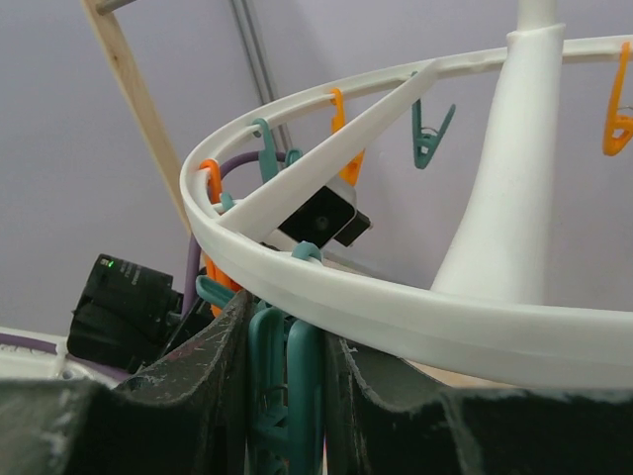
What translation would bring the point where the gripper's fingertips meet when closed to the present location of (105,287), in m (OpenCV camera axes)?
(-0.126, 0.011, 0.121)

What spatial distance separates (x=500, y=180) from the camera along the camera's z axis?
0.133 m

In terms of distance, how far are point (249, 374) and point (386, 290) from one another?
43mm

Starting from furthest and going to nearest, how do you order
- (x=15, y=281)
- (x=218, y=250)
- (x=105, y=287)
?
1. (x=15, y=281)
2. (x=105, y=287)
3. (x=218, y=250)

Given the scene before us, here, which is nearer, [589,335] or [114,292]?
[589,335]

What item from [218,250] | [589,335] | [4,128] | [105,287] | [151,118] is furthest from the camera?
[4,128]

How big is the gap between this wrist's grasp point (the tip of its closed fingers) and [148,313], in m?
0.163

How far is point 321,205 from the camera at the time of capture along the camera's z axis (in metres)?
0.247

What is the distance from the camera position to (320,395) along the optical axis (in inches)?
4.26

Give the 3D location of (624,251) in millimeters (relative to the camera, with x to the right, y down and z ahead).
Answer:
(365, 17, 517)

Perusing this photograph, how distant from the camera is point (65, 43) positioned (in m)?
0.625

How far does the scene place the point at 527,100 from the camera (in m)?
0.157

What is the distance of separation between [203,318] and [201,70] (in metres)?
0.660

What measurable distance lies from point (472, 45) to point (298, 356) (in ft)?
1.741

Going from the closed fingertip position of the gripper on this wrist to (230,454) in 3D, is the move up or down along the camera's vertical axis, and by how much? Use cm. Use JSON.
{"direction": "down", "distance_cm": 2.1}

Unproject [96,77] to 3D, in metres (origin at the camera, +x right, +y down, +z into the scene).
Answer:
(-0.350, -0.254, 0.663)

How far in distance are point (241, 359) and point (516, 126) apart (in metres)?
0.119

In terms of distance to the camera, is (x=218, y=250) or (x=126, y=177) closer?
(x=218, y=250)

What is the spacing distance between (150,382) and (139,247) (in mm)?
766

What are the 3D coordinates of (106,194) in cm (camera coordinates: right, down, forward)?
(-36.0, -7.3, 71.5)

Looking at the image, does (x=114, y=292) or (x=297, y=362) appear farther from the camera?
(x=114, y=292)

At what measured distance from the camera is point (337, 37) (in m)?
0.675

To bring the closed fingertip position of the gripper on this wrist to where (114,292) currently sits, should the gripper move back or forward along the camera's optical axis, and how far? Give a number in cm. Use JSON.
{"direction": "forward", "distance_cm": 12.2}

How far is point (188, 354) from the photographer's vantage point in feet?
0.287

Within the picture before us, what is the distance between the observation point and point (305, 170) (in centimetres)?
17.3

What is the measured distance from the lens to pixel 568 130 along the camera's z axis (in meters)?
0.499

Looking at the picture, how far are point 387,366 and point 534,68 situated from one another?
0.145 m
